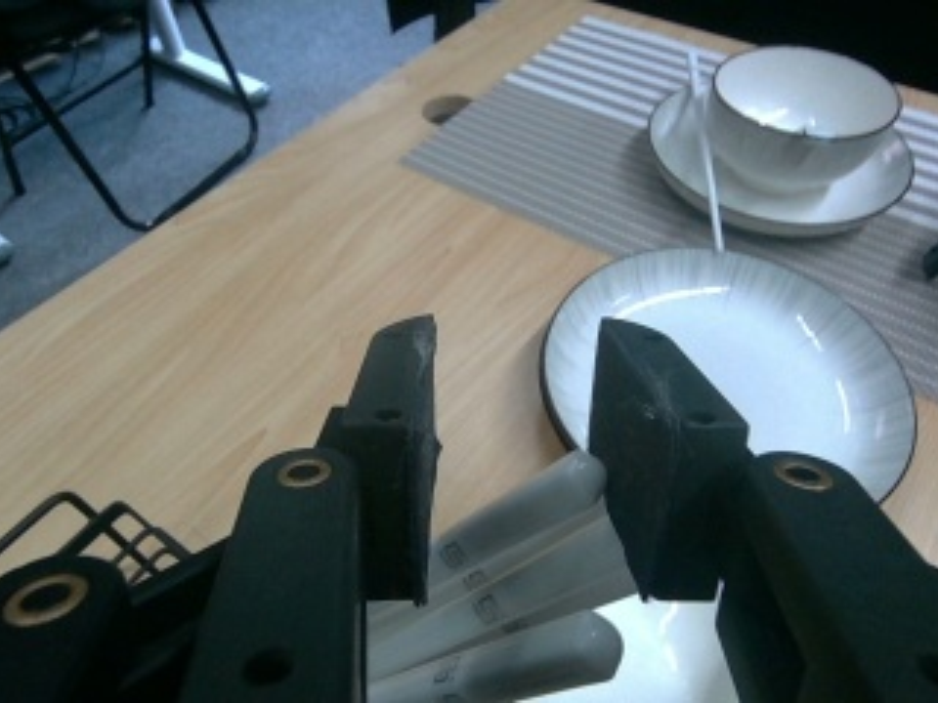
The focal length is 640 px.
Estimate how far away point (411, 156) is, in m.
0.51
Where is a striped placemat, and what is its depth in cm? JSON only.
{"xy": [540, 150], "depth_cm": 50.6}
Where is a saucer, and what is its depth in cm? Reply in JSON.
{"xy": [831, 212], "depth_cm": 43.3}
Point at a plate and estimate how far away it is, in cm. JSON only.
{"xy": [792, 355], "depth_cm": 35.4}
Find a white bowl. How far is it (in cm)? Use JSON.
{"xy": [804, 106], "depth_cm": 45.3}
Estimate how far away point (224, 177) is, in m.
1.49
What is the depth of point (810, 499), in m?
0.07
